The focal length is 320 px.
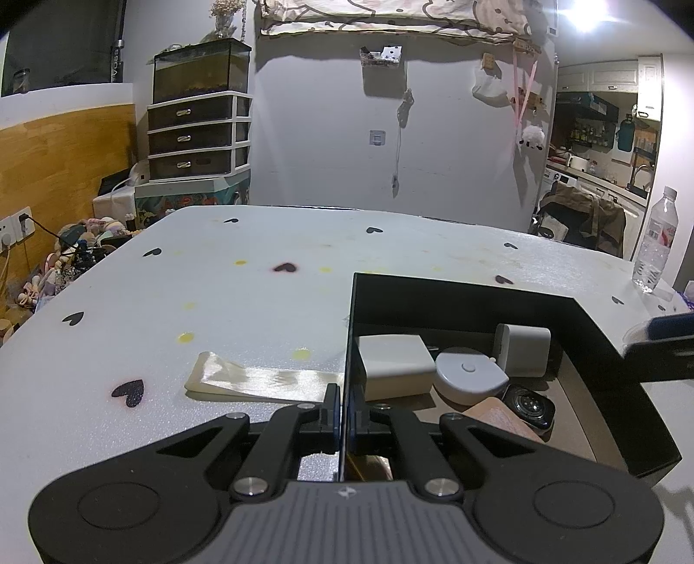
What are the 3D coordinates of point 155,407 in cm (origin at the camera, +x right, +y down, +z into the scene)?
(-13.4, 6.4, 19.4)

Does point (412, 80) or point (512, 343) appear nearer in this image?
point (512, 343)

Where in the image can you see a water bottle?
(655, 241)

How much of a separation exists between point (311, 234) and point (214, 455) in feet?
1.47

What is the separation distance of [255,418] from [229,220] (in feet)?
1.42

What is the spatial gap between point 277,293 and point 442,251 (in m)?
0.27

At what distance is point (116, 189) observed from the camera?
2.892 ft

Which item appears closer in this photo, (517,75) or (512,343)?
(512,343)

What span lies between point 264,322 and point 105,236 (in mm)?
834

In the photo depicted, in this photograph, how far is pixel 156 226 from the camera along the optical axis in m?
0.51

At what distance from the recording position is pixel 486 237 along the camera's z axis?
1.805 ft

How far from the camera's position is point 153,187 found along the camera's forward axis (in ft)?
2.81

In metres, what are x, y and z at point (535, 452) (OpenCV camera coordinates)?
(0.046, 0.033, 0.065)

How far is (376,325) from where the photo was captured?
251mm

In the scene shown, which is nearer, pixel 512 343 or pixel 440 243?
pixel 512 343

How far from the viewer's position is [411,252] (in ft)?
1.48

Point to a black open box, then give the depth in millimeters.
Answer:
(456,289), 234 millimeters

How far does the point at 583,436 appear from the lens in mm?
188

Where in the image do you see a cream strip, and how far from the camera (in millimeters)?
(260, 382), 224 millimeters

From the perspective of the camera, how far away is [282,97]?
0.95 m
